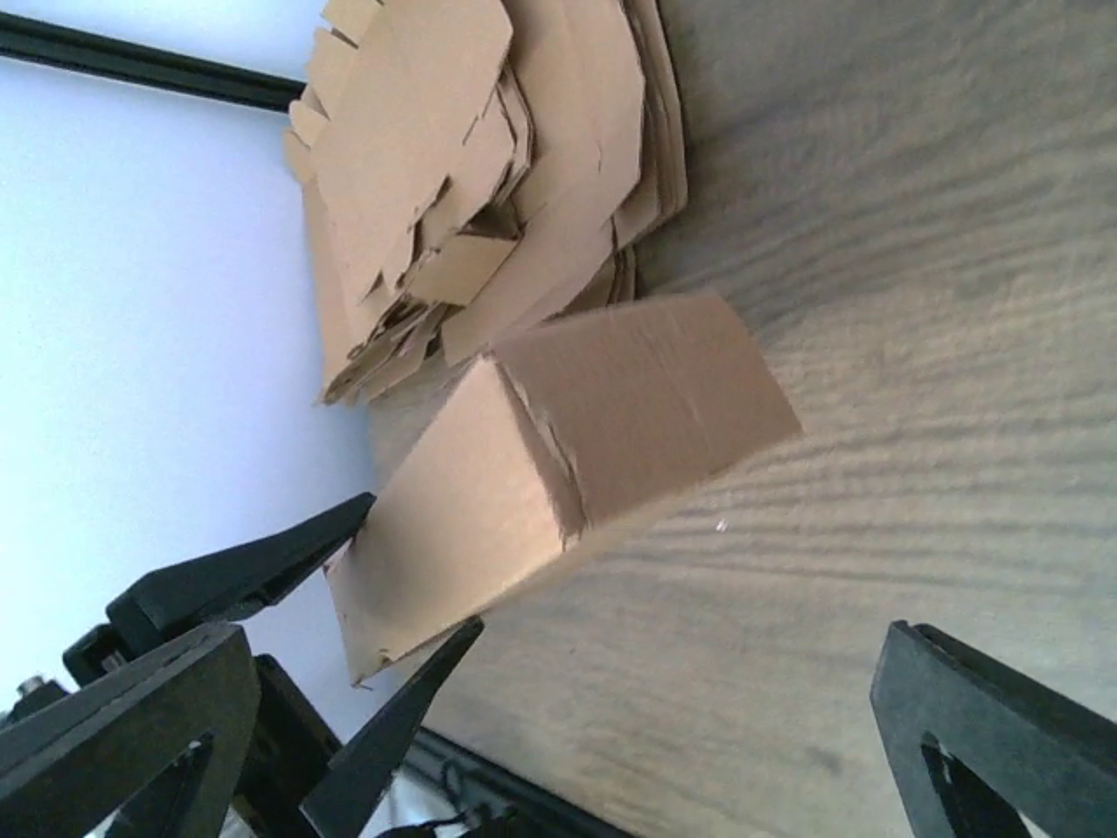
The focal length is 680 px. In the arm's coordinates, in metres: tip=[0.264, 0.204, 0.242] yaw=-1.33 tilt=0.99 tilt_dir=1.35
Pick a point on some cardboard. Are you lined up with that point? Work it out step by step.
Cardboard: at (596, 418)
Spot straight below the gripper: (1111, 497)
Gap right in the image ~ -0.048 m
Gap up in the image ~ 0.030 m
Image right, in the arm's axes = (cos(yaw), sin(yaw)) = (cos(-1.33), sin(-1.33)) = (0.238, -0.971)
Image up, in the arm's axes = (-sin(yaw), cos(yaw)) = (0.971, 0.238)
Move = gap right * image right + gap up * image up = -0.048 * (0.238, -0.971) + 0.030 * (0.971, 0.238) = (0.018, 0.054) m
Target = tip + move = (0.264, 0.204) + (0.018, 0.054) = (0.282, 0.258) m
Length of the move = sqrt(0.018**2 + 0.054**2) = 0.057 m
Lined up (within 0.02 m)? 0.057 >= 0.02, so no
